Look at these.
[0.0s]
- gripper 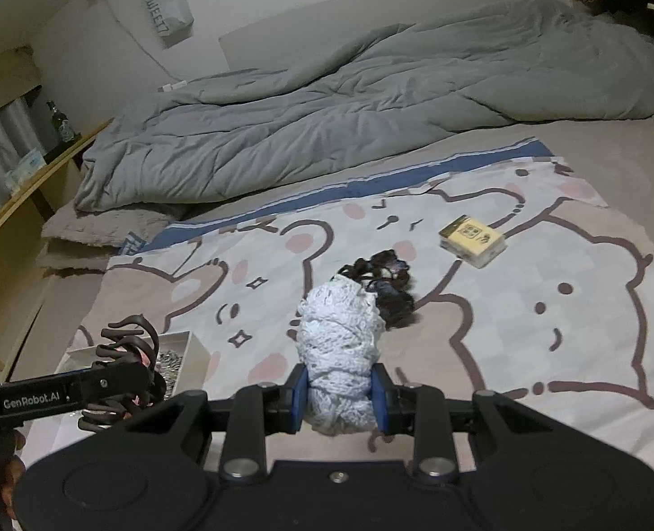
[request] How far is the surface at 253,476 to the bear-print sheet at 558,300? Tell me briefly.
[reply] Approximately 362 mm.
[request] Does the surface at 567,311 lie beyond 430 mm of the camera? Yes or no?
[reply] no
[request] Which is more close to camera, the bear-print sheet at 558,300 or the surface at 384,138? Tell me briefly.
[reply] The bear-print sheet at 558,300, I think.
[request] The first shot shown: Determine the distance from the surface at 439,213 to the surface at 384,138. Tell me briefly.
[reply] approx 298 mm
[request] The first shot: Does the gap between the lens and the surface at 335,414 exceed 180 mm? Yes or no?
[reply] no
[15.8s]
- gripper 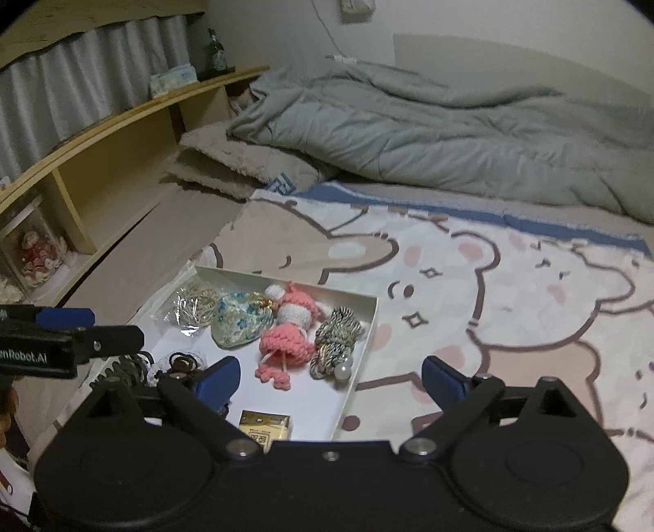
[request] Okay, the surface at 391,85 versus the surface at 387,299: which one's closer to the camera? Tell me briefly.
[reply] the surface at 387,299
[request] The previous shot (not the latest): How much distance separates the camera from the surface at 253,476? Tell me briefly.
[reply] 51 mm or so.
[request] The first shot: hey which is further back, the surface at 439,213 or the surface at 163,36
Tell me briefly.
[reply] The surface at 163,36 sits farther back.
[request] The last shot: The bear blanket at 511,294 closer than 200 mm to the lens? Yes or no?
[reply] no
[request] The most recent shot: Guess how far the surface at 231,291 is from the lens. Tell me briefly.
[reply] 458 mm or so.
